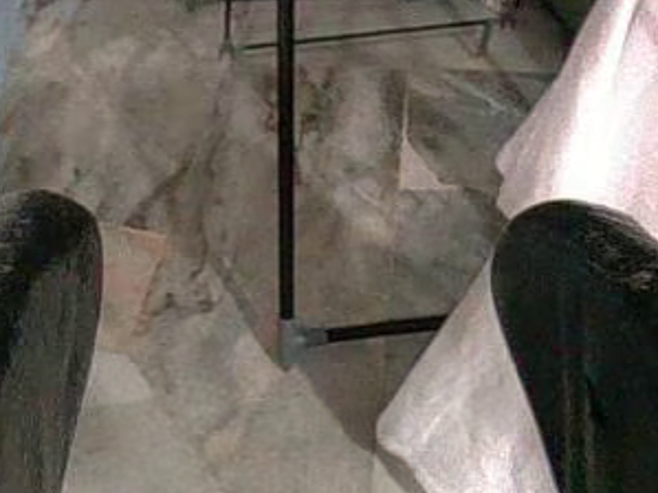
Between point [467, 307] and point [337, 329], the greater distance from the camera belongs to point [337, 329].
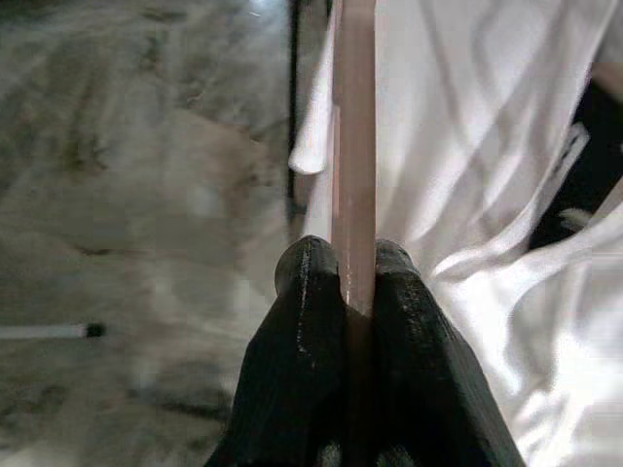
Between point [196, 373] and point [257, 132], the greater distance from the camera belongs to point [257, 132].
